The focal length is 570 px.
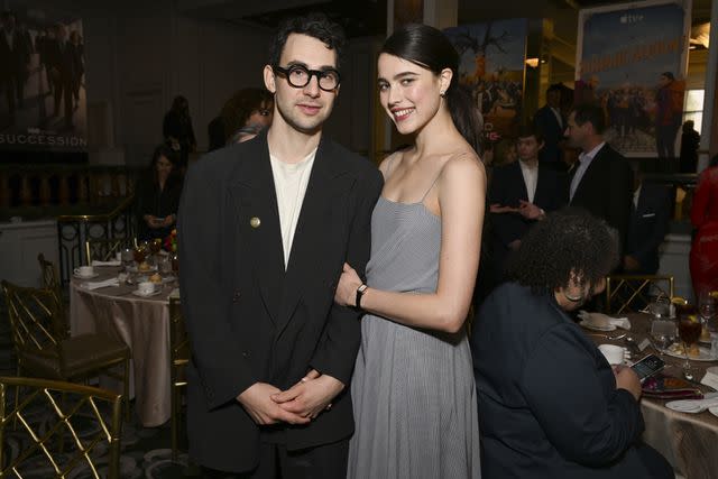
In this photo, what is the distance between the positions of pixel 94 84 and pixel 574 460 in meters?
10.3

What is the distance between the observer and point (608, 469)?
61.3 inches

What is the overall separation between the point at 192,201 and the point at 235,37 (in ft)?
33.8

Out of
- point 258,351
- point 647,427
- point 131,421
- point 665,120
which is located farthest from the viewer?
point 665,120

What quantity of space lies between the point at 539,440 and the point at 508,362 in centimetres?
24

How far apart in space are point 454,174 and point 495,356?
0.52m

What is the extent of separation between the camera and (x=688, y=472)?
1743 mm

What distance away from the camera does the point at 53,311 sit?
293cm

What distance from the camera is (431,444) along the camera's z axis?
1.49 meters

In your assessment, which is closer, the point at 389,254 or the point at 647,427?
the point at 389,254

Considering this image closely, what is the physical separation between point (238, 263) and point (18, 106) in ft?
28.0

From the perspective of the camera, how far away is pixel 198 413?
1430 millimetres

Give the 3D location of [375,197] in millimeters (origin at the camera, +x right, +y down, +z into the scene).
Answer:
(43, -110, 1509)

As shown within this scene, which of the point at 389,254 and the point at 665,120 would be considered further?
the point at 665,120

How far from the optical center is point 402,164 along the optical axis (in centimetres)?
169

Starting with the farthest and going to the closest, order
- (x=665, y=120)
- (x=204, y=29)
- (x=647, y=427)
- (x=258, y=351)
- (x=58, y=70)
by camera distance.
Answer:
(x=204, y=29), (x=58, y=70), (x=665, y=120), (x=647, y=427), (x=258, y=351)

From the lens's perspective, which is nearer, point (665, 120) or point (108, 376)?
point (108, 376)

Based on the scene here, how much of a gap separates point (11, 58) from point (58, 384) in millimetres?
8276

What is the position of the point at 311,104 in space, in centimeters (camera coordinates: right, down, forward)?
(-12, -33, 138)

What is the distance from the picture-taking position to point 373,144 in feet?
30.4

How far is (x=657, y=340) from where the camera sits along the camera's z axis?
2.30m

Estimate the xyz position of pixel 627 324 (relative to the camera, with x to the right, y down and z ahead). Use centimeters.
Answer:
(122, 39, 258)

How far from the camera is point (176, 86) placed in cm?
965
